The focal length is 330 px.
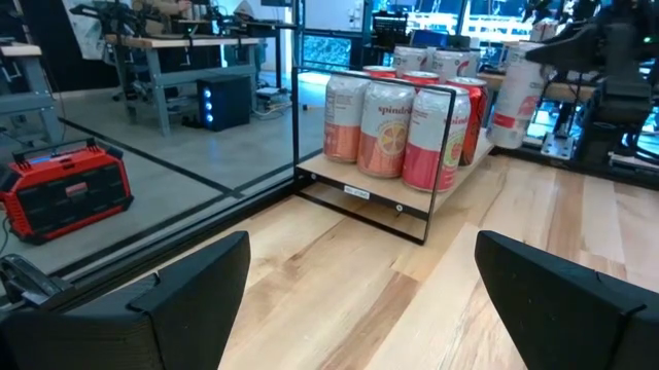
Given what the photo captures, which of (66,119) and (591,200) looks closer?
(591,200)

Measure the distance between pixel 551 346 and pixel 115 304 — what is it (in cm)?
9.2

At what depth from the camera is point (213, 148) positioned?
2.724 metres

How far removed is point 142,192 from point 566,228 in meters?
2.189

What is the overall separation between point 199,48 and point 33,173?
6.464 feet

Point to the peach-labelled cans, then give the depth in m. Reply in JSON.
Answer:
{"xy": [383, 130], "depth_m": 0.398}

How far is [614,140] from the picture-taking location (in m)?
0.584

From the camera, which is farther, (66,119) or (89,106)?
(89,106)

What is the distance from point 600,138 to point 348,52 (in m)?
3.209

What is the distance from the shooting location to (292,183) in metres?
0.475

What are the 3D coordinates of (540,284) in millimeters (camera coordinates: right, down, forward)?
(49, 23, 78)

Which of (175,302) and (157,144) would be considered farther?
(157,144)

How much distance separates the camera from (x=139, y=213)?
1.834 metres

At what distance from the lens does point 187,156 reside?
2.552 metres

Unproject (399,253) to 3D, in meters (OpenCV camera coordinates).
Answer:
(0.072, 0.072, 0.362)

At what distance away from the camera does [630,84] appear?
544 mm

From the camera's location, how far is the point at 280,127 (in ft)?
10.645

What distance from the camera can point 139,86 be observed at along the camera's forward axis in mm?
3152
